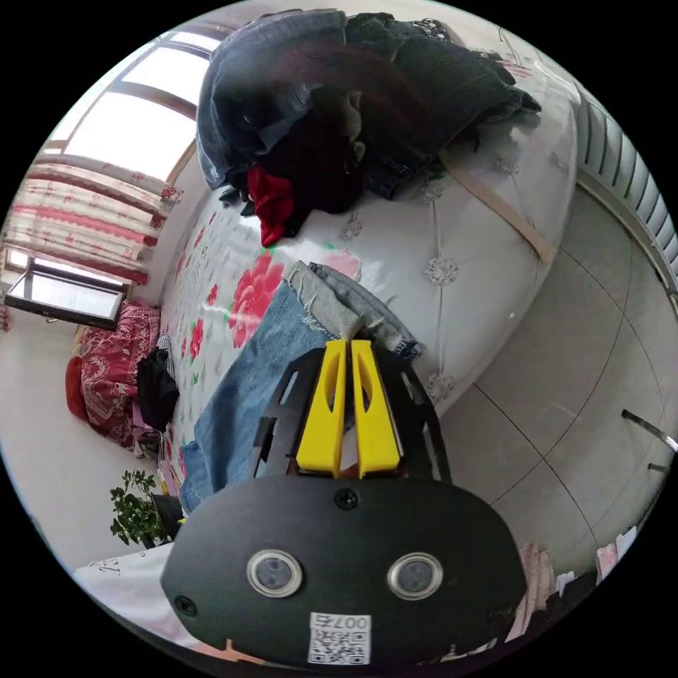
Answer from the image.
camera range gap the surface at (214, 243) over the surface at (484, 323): 47 centimetres
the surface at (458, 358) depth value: 16 centimetres
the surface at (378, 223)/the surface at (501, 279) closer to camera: The surface at (501, 279)
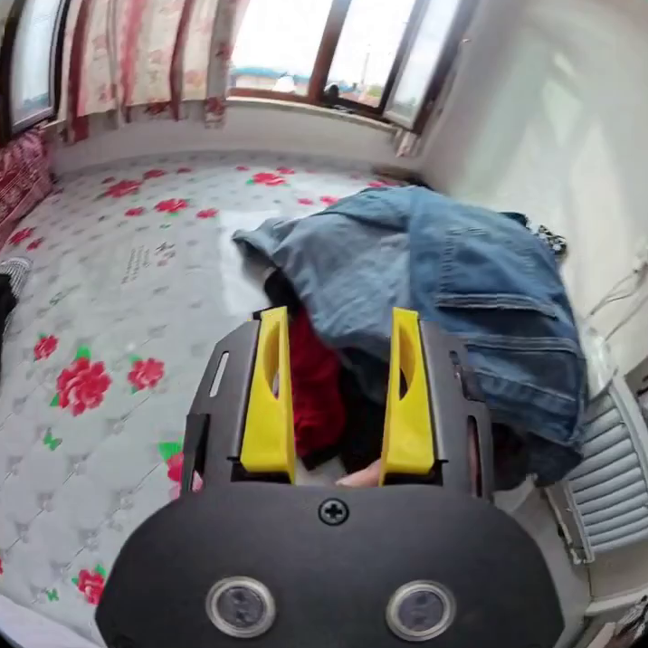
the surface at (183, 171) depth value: 101 centimetres
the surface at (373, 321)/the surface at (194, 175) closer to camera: The surface at (373, 321)
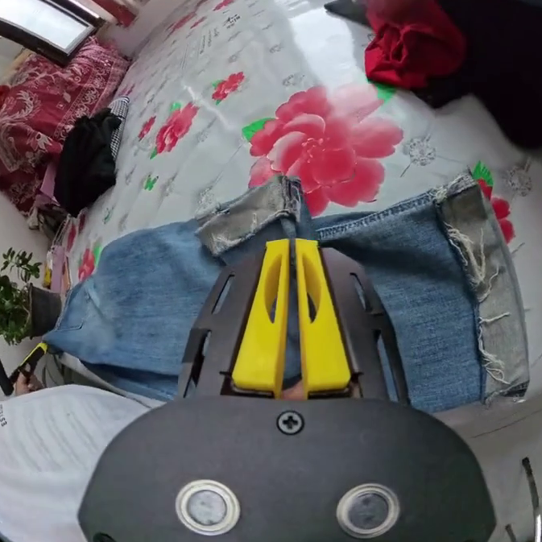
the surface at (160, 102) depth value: 48 centimetres
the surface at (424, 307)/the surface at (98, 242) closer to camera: The surface at (424, 307)
